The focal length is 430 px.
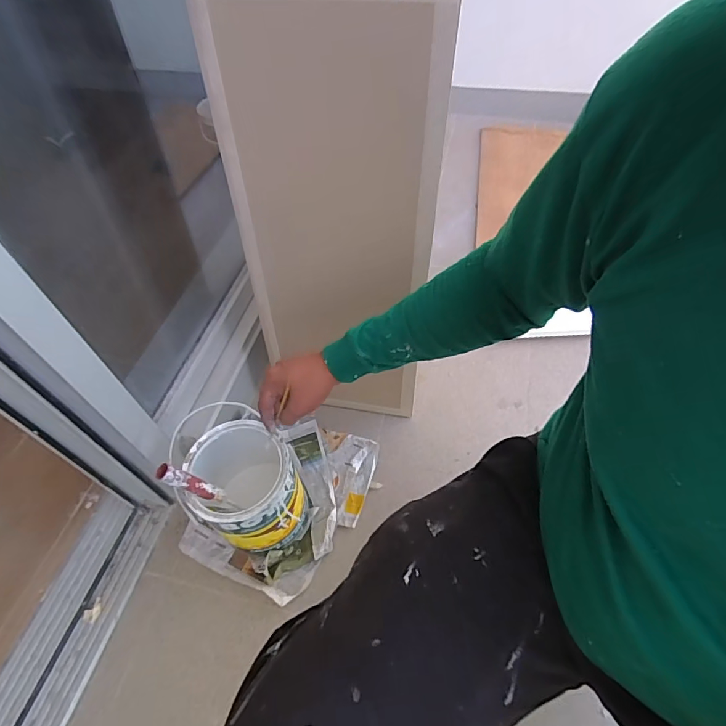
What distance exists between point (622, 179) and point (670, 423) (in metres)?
0.130

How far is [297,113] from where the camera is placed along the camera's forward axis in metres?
0.598

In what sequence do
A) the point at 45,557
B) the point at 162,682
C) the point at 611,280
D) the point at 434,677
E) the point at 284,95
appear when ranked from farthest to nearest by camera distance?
the point at 45,557 > the point at 162,682 > the point at 284,95 > the point at 434,677 > the point at 611,280

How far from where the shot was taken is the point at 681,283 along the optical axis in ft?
0.686

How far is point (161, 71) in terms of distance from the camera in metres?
1.887

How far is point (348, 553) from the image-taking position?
2.564ft

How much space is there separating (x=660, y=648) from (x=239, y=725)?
0.935 ft

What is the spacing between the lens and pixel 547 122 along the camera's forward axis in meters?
1.633

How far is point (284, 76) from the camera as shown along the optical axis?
54.8 centimetres

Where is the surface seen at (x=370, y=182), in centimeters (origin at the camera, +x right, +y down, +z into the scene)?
(1.3, -29.8, 71.6)

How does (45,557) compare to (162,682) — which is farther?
(45,557)

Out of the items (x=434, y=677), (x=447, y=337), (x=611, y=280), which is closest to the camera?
(x=611, y=280)

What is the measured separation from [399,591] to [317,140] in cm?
59.4

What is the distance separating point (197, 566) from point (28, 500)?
14.09 inches

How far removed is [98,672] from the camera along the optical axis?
695 millimetres

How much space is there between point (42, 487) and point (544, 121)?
1909 mm

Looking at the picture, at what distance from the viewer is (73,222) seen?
184.1 cm

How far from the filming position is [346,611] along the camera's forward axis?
338 mm

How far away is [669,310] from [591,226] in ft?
0.218

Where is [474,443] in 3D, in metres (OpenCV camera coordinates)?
(0.231, 0.167, 0.904)

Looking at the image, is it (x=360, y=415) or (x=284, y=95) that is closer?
(x=284, y=95)

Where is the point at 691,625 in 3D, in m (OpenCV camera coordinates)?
(0.197, 0.157, 0.261)
